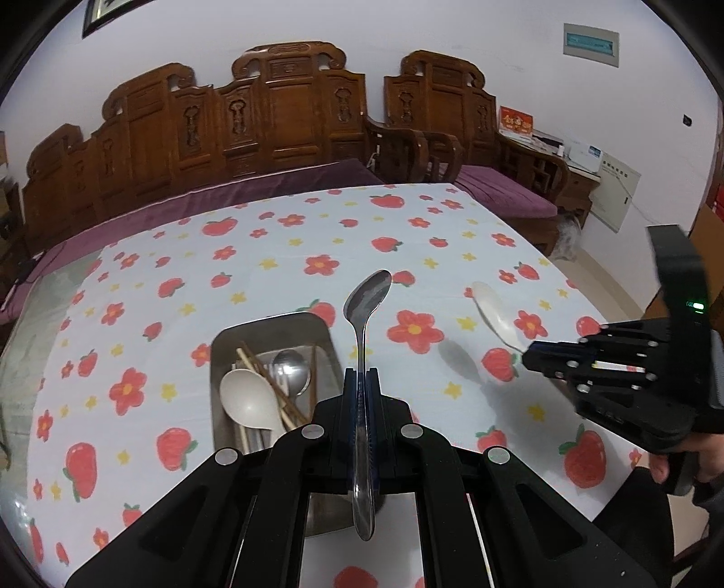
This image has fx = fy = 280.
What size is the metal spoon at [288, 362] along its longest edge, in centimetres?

It's 4.8 cm long.

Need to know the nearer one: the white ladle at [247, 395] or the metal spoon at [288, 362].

The white ladle sits closer.

